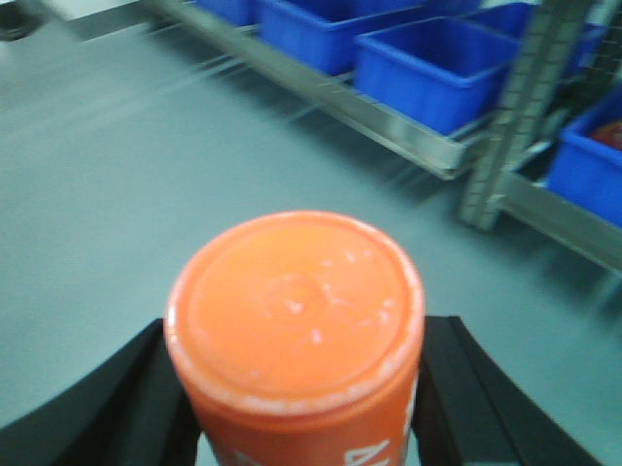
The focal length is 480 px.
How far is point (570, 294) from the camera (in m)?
1.323
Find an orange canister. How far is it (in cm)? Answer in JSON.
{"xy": [293, 311], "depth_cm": 9.6}
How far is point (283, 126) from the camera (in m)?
1.905
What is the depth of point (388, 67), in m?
1.317
